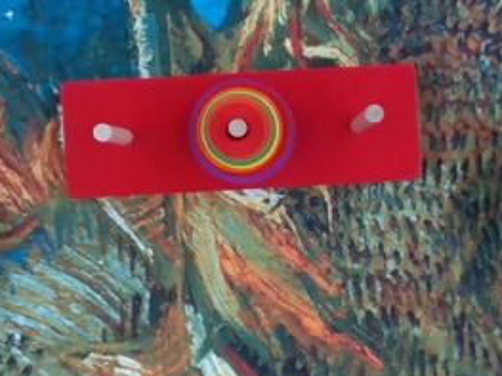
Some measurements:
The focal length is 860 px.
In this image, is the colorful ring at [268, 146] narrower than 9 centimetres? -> Yes
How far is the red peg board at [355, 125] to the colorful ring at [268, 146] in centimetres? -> Around 5.0 centimetres
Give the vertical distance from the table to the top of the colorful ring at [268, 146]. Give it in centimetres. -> Around 5.4 centimetres
